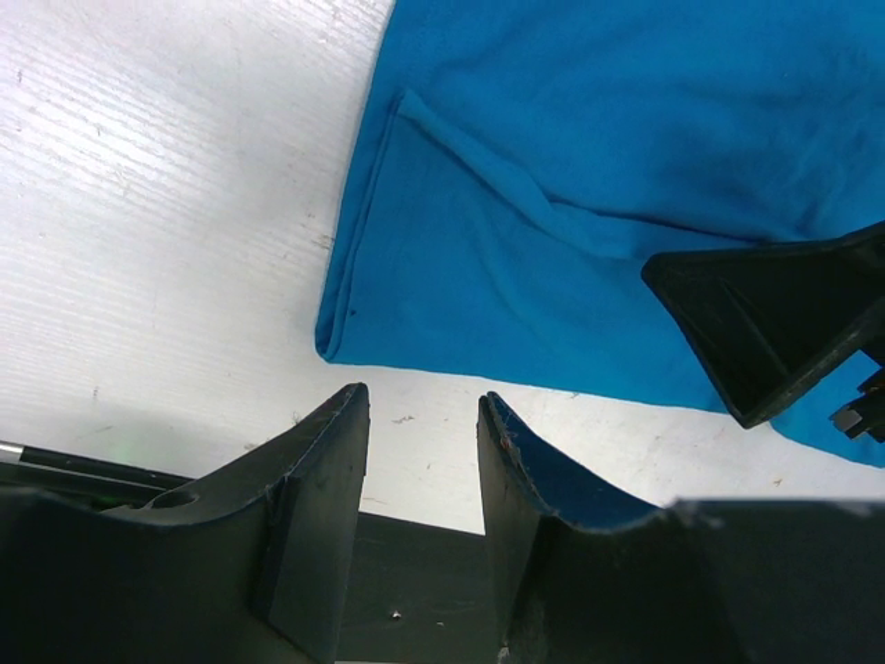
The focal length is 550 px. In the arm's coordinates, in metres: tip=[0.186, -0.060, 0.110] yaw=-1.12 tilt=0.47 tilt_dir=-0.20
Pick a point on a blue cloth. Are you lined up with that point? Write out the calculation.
Blue cloth: at (548, 144)
Where the gripper would land: (363, 271)
Offset right in the picture: about 0.080 m
Offset up in the picture: about 0.047 m
Picture right, in the arm's axes = (cos(yaw), sin(yaw)) = (cos(-1.12), sin(-1.12)) = (0.436, -0.900)
Picture up, in the arm's axes = (-sin(yaw), cos(yaw)) = (0.900, 0.436)
Move = offset right * picture right + offset up * picture up = 0.080 * (0.436, -0.900) + 0.047 * (0.900, 0.436) = (0.077, -0.052) m
Goal = tip + move = (0.186, -0.060) + (0.077, -0.052) = (0.263, -0.112) m
Distance to move = sqrt(0.077^2 + (-0.052)^2) = 0.093 m
Lined up (within 0.02 m)? 0.093 >= 0.02, so no
